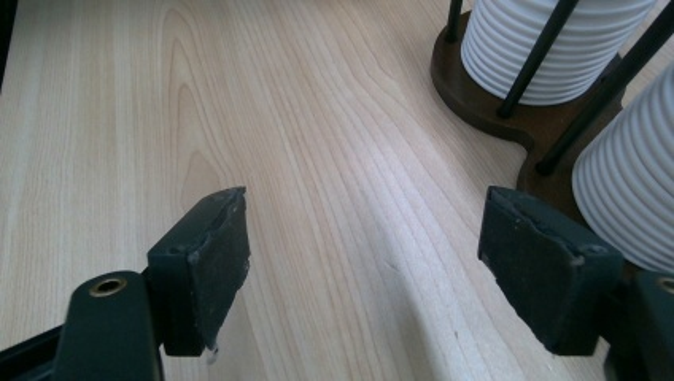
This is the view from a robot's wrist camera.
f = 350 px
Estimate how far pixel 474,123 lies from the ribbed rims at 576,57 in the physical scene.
Best guess: 5.4 cm.
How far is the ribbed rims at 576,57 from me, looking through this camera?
It's about 15.9 cm away.
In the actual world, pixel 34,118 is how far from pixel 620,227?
Roughly 33.2 cm.
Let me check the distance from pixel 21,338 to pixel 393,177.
It comes to 19.3 cm.
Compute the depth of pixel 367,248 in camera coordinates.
I'd say 16.8 cm.
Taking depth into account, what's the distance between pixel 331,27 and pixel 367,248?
About 16.6 cm.
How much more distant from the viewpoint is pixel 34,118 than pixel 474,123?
My estimate is 3.2 cm.
